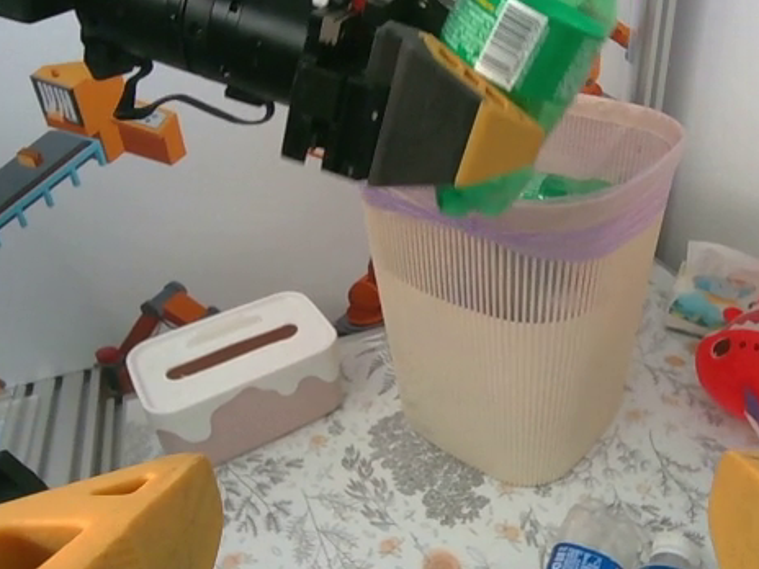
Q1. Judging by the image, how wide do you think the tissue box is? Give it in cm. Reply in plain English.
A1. The tissue box is approximately 17.7 centimeters in width.

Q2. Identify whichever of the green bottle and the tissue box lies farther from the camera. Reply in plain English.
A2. Measured from the camera, the farther of the green bottle and the tissue box is the tissue box.

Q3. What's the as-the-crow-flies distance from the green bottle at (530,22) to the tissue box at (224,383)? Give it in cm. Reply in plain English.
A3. The estimated distance from the tissue box at (224,383) to the green bottle at (530,22) is 47.8 centimeters.

